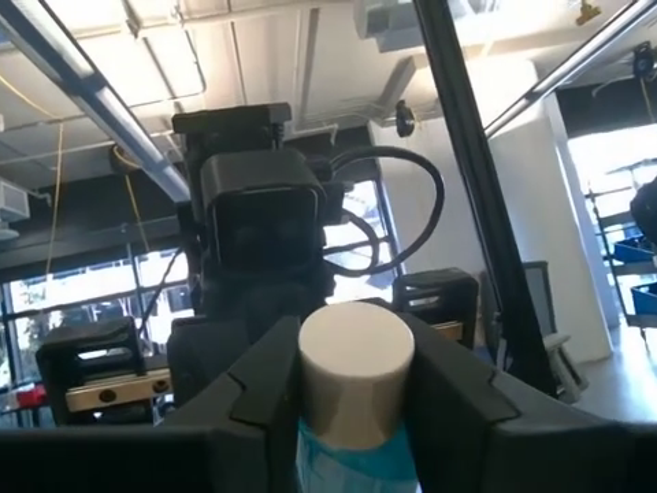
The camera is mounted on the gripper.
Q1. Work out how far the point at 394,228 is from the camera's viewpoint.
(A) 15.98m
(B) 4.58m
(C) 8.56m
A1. (B) 4.58m

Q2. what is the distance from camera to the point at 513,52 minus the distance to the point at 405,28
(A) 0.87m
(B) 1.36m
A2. (A) 0.87m

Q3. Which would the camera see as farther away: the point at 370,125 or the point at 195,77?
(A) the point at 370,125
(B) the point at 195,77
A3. (A) the point at 370,125

